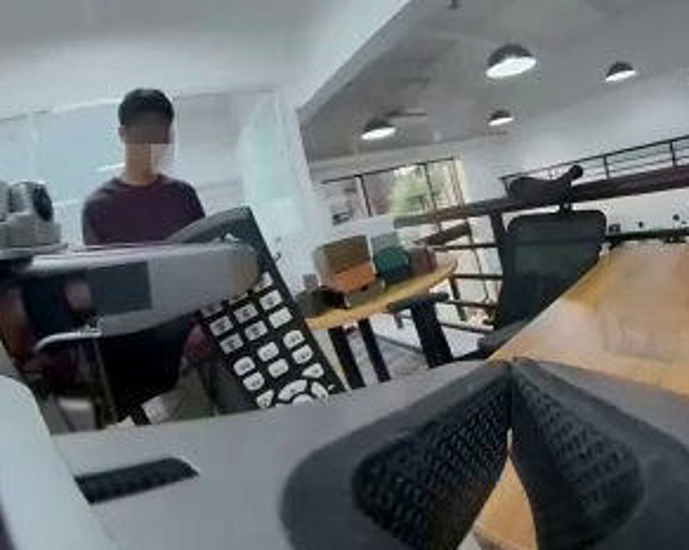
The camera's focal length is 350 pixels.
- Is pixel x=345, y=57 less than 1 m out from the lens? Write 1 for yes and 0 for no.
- 0
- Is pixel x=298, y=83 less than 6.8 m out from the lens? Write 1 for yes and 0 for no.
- 1
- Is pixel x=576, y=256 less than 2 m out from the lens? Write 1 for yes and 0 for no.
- 1
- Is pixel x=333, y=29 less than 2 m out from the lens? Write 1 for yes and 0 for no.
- 0
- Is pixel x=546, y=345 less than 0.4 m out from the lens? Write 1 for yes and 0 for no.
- 0
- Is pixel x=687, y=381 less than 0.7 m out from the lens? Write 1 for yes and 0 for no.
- 1
